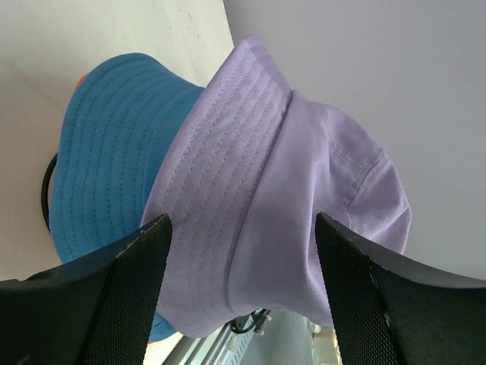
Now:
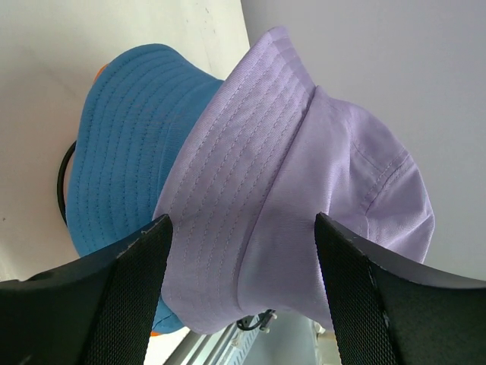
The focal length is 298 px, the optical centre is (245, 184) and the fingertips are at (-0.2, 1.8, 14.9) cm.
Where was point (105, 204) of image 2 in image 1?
[90, 214]
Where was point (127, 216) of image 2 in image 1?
[113, 224]
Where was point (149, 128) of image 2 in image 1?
[132, 136]
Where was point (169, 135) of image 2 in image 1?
[153, 142]
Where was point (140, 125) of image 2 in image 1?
[123, 133]
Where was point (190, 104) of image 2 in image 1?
[173, 111]
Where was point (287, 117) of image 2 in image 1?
[268, 120]
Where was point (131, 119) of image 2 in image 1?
[114, 128]
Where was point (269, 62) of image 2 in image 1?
[248, 68]
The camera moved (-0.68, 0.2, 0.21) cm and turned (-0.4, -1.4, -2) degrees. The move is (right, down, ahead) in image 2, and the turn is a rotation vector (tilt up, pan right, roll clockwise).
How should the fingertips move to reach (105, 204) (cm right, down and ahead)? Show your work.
In image 1: (90, 214)
Lens distortion: small
Corrected for the turn = (90, 214) rotated by (0.4, 1.4, 2) degrees = (98, 206)
Disparity in x = 98 - 105 = -7 px, too small to triangulate
Depth by eye ~ 17.7 cm
Right of the camera = (x - centre x) * depth / focal length = (105 - 245) * 17.7 / 298 = -8.3 cm
Down from the camera = (y - centre y) * depth / focal length = (204 - 184) * 17.7 / 298 = 1.2 cm
Offset = (right, down, depth) - fingertips = (-8.3, 1.2, 17.7) - (-0.2, 1.8, 14.9) = (-8.1, -0.6, 2.8) cm
Between the fingers? no
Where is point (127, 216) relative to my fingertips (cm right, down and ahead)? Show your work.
In image 1: (113, 224)
Lens distortion: small
Corrected for the turn = (113, 224) rotated by (0.4, 1.4, 2) degrees = (120, 217)
Disparity in x = 120 - 127 = -7 px, too small to triangulate
Depth by eye ~ 17.4 cm
Right of the camera = (x - centre x) * depth / focal length = (127 - 245) * 17.4 / 298 = -6.9 cm
Down from the camera = (y - centre y) * depth / focal length = (216 - 184) * 17.4 / 298 = 1.9 cm
Offset = (right, down, depth) - fingertips = (-6.9, 1.9, 17.4) - (-0.2, 1.8, 14.9) = (-6.7, 0.1, 2.5) cm
Between the fingers? no
